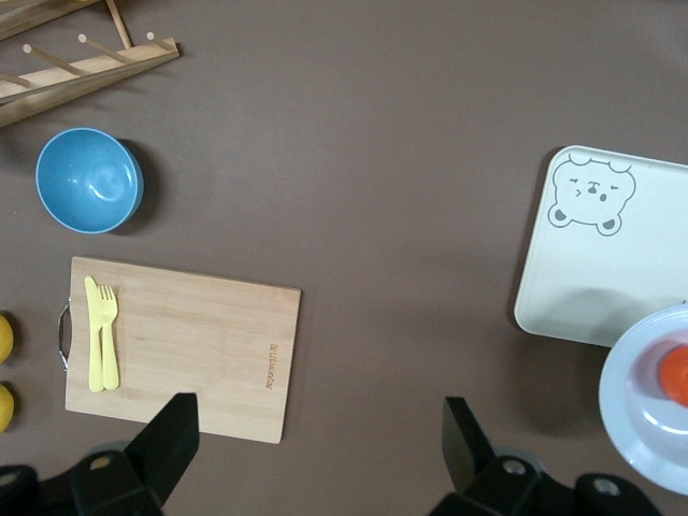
Need depth of point (626, 259) from the camera.
(A) 123.6 cm
(B) 58.3 cm

B

What's the z-distance of point (456, 449) from the camera?
(A) 13.2 cm
(B) 6.7 cm

A

Less than 30 cm between the lens and point (321, 98)?
(A) No
(B) Yes

A

Based on this photo, what's the distance between point (456, 449) and point (651, 185)?
(A) 60.5 cm
(B) 27.7 cm

A

Point (20, 37) is how far from the camera?
(A) 120.7 cm
(B) 56.0 cm
(C) 260.1 cm

B

Depth reading at point (174, 239)?
(A) 34.7 cm
(B) 102.0 cm
(C) 59.5 cm
(D) 175.1 cm

C

Quick one: depth of point (651, 185)?
(A) 56.8 cm
(B) 27.5 cm

A

